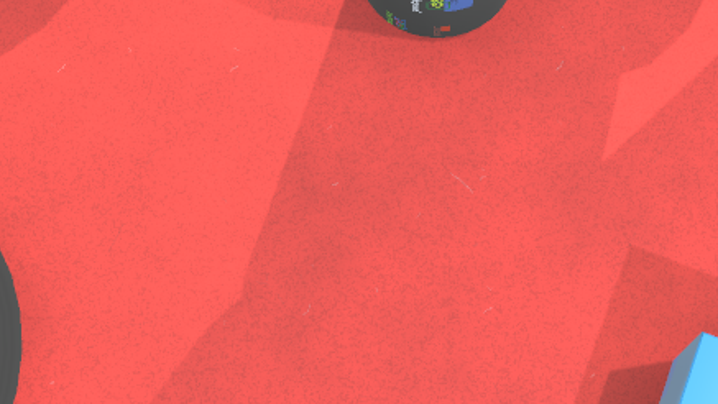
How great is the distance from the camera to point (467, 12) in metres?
0.654

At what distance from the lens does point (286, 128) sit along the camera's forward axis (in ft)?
2.213

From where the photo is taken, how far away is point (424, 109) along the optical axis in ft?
2.210

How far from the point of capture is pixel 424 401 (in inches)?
24.76
